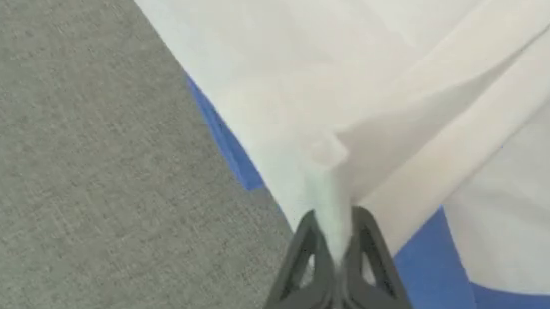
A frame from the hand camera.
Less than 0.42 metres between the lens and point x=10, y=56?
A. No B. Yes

B

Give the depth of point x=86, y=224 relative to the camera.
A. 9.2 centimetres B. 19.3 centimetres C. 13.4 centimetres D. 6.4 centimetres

B

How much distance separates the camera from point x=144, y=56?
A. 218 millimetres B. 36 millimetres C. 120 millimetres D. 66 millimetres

A

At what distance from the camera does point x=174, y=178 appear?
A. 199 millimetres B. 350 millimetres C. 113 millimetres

A

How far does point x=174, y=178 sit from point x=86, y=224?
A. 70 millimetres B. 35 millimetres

B

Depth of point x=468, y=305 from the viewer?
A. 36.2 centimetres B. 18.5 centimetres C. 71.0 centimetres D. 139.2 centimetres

B

